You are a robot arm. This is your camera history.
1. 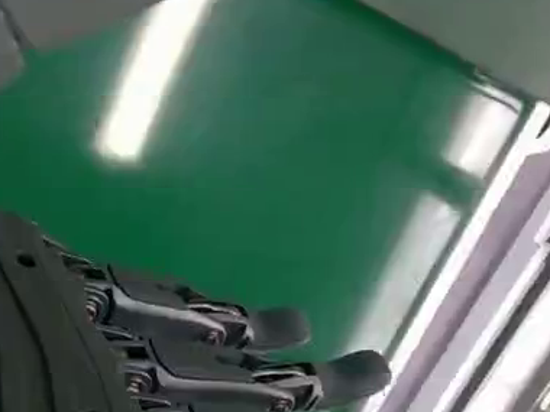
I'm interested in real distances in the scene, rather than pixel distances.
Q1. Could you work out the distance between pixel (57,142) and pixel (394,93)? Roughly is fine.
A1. 0.28m

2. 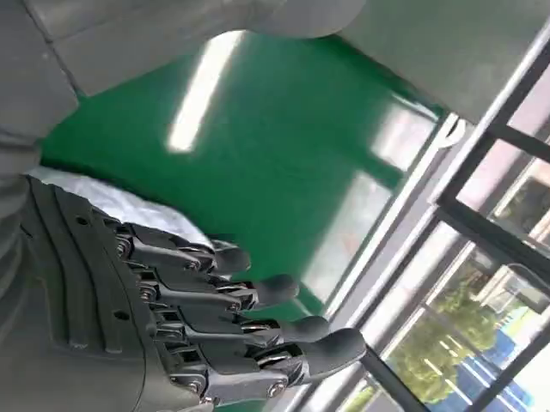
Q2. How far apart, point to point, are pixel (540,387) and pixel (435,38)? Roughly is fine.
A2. 2.35m

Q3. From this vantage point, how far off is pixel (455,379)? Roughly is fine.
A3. 2.28m

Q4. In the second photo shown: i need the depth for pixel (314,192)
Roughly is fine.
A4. 0.57m

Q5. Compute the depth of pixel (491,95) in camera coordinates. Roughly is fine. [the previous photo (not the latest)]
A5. 0.63m

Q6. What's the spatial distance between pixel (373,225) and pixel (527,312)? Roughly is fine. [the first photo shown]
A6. 2.00m

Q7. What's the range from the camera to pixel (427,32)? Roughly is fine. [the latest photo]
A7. 0.42m

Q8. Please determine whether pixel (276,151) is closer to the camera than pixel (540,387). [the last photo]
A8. yes

